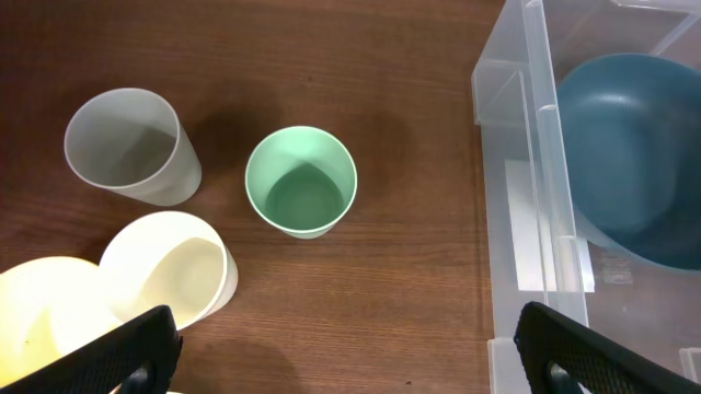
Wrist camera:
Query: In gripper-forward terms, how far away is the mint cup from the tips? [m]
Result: 0.224
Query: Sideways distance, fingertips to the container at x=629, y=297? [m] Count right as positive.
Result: +0.253
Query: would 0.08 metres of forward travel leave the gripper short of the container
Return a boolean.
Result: true
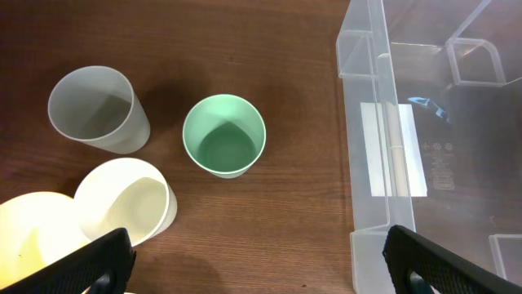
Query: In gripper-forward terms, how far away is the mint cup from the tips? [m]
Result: 0.222
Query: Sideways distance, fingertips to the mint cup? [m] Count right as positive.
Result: -0.044
